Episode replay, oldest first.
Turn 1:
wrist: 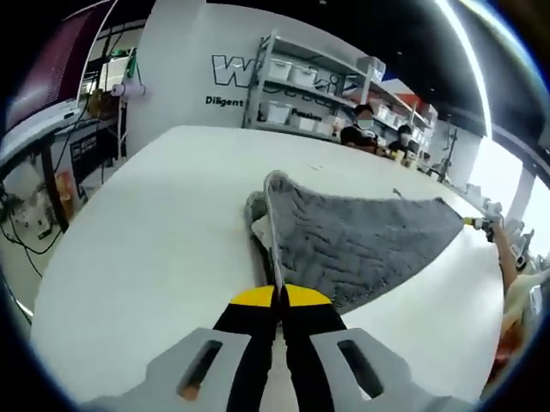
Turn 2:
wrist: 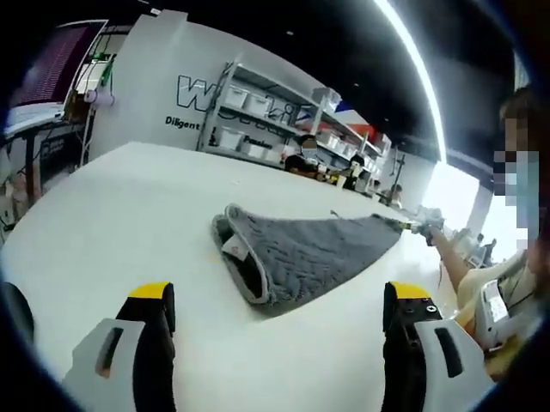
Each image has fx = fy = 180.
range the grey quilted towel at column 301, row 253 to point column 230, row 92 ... 220 cm
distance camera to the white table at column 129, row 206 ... 21 cm
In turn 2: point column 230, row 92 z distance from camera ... 181 cm
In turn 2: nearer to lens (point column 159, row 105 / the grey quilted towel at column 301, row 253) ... The grey quilted towel at column 301, row 253
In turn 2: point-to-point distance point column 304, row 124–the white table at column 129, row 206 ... 340 cm
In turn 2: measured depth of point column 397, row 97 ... 255 cm
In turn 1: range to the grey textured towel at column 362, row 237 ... 21 cm
